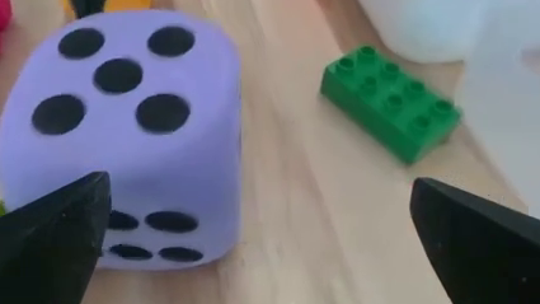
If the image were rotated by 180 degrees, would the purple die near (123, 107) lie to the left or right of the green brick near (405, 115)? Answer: right
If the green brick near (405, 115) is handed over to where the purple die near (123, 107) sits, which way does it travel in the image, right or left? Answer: left
